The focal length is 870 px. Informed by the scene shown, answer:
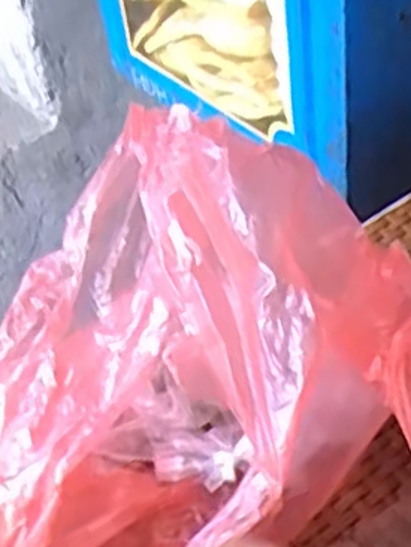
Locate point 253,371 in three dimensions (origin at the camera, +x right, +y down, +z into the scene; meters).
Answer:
(0.025, 0.050, 0.457)

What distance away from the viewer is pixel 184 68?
100.4 cm

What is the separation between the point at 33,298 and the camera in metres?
0.540

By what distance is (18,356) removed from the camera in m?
0.537

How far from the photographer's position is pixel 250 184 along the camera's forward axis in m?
0.469

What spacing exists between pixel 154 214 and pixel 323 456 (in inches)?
6.81

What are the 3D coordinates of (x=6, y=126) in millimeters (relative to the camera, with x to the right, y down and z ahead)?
(-328, -244, 1420)

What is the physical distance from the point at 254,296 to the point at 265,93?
0.494 m

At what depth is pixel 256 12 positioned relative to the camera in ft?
2.813

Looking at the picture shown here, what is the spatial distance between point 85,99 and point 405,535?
0.943 m

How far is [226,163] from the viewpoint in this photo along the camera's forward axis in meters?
0.473

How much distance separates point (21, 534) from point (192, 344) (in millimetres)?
159

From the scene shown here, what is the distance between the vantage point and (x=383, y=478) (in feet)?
1.884

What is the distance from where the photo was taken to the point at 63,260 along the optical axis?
54.2 centimetres

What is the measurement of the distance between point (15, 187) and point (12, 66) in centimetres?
19.5

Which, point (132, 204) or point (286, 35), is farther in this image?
point (286, 35)

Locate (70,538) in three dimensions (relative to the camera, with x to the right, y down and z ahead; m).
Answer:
(-0.073, 0.144, 0.488)

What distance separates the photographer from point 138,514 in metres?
0.503

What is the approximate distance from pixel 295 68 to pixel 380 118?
0.097 meters
